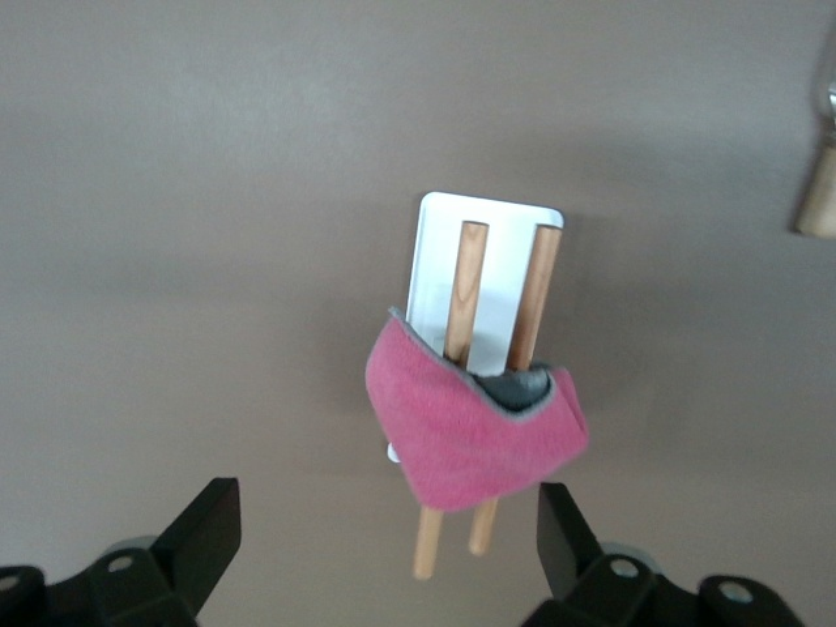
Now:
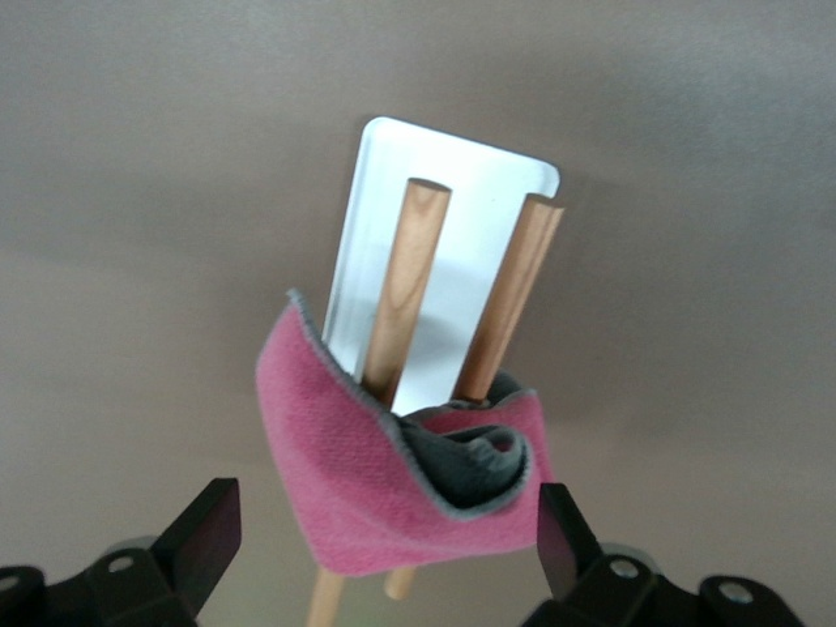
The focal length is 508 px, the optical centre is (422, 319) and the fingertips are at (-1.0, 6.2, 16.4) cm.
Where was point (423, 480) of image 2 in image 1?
[490, 401]
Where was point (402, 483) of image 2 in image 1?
[477, 408]
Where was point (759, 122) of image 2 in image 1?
[701, 163]
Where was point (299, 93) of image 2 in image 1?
[374, 184]
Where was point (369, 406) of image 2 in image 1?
[451, 368]
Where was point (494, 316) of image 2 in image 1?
[526, 306]
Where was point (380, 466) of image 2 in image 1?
[462, 402]
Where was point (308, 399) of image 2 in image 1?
[411, 370]
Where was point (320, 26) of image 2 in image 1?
[386, 140]
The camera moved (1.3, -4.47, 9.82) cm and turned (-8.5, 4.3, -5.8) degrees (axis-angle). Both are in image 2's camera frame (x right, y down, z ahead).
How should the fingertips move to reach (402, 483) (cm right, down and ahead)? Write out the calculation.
In image 1: (477, 408)
Lens distortion: small
Without the rotation = (477, 408) rotated by (8.5, -4.3, 5.8) degrees = (433, 335)
Parallax in y = 335 - 483 = -148 px
Pixels from centre = 335 - 319 = 16 px
Depth = (focal length * move down - pixels from centre * move ahead) / parallax = (508 * (-4.47) - 16 * 9.82) / (-148) = (-2270.76 - 157.12) / (-148) = -2427.88 / (-148) = 16.4 cm
Right of the camera = (x - centre x) * depth / focal length = (402 - 422) * 16.4 / 508 = -0.6 cm
Down from the camera = (y - centre y) * depth / focal length = (483 - 319) * 16.4 / 508 = 5.3 cm
Offset = (right, down, depth) - fingertips = (-0.6, 5.3, 16.4) - (-1.0, 6.2, 16.4) = (0.4, -0.9, 0.0) cm
Would the fingertips close on that exact spot? yes
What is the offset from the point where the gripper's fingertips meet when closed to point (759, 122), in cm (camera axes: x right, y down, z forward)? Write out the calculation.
In image 1: (701, 163)
Lens distortion: small
Without the rotation = (701, 163) rotated by (8.5, -4.3, 5.8) degrees = (685, 113)
Parallax in x = 685 - 759 = -74 px
Pixels from centre = 685 - 422 = 263 px
Depth = (focal length * move right - pixels from centre * move ahead) / parallax = (508 * 1.3 - 263 * 9.82) / (-74) = (660.4 - 2582.66) / (-74) = -1922.26 / (-74) = 26.0 cm
Right of the camera: about 17.5 cm
Down from the camera: about -10.2 cm
Offset = (right, down, depth) - fingertips = (17.5, -10.2, 26.0) - (-1.0, 6.2, 16.4) = (18.5, -16.4, 9.6) cm
Would the fingertips close on that exact spot? no
